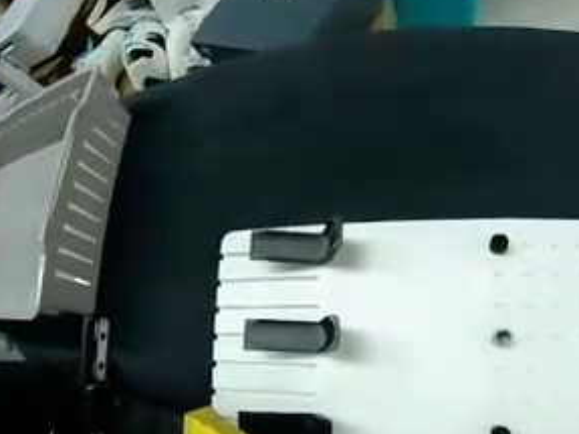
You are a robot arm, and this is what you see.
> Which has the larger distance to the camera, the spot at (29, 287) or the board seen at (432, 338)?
spot at (29, 287)
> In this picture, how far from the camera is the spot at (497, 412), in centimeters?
21.7
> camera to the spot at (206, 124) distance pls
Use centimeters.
39.1
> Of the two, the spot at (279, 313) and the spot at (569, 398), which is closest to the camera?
spot at (569, 398)
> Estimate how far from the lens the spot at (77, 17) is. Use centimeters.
136.6
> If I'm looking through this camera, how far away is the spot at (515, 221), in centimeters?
25.5
